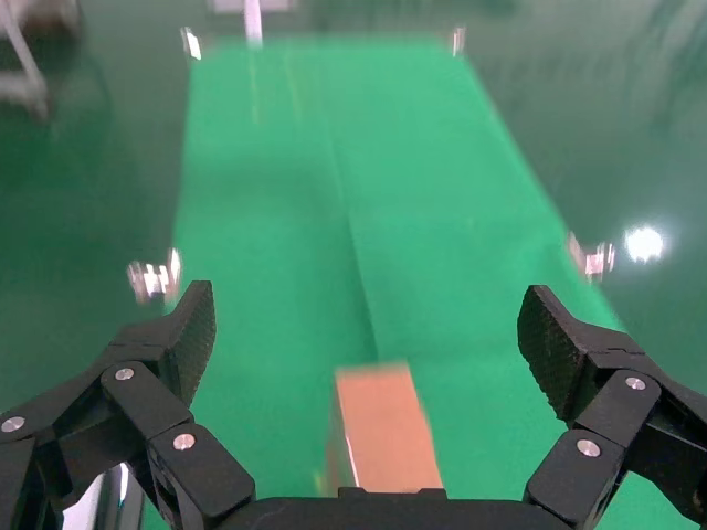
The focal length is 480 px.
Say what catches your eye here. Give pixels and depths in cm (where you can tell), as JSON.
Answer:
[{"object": "cloth-covered table", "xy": [344, 199], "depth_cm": 81.5}, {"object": "box", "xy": [382, 432]}]

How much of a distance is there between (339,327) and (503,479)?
10.59 inches

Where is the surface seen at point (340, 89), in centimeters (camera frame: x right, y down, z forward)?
(-2.8, -37.4, 103.3)

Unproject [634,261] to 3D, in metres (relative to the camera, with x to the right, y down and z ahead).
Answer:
(0.471, -0.006, 0.816)

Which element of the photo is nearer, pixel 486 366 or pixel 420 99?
pixel 486 366

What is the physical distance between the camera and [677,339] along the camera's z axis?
71.0 cm

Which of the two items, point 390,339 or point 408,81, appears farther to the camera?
point 408,81

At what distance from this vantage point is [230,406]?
58.3cm

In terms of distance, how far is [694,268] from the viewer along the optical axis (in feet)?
2.627

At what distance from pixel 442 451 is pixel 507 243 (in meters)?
0.351

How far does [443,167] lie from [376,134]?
153mm

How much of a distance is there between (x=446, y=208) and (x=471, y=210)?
40 mm

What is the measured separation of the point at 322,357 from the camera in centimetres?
62.4

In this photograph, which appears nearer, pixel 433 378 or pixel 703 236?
pixel 433 378

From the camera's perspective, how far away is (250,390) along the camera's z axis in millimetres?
599

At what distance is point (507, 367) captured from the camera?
619 millimetres

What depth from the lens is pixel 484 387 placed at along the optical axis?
60.2 centimetres

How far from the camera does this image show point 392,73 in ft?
3.526
